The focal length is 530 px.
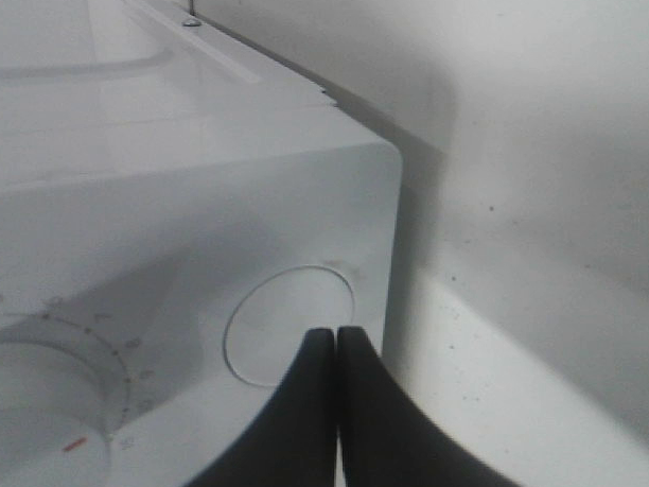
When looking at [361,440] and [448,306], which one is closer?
[361,440]

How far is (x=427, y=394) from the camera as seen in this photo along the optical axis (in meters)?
0.17

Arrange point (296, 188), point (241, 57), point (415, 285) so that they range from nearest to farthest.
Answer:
point (296, 188) < point (415, 285) < point (241, 57)

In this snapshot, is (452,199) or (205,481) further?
(452,199)

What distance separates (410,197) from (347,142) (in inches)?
1.63

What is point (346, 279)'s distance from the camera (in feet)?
0.44

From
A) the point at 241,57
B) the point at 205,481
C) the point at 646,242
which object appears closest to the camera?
the point at 205,481

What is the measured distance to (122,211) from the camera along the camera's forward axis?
0.326ft

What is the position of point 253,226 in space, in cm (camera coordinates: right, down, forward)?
(-1.5, -0.4, 11.4)

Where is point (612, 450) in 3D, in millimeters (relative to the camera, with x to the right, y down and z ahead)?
(57, 41, 108)

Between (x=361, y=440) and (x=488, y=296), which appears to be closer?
(x=361, y=440)

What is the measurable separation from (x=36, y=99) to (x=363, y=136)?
8.1 cm

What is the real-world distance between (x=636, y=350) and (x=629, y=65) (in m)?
0.05

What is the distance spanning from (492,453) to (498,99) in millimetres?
91

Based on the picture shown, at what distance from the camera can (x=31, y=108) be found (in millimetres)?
125

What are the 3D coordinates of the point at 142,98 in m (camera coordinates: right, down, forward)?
(-0.048, -0.038, 0.139)

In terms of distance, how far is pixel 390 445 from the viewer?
7.4cm

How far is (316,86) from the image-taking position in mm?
162

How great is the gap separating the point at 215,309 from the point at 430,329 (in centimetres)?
6.9

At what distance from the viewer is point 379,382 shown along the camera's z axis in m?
0.09

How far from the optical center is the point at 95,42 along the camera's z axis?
7.54 inches

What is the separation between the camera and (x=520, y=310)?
0.407 feet

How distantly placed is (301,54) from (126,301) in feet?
0.43
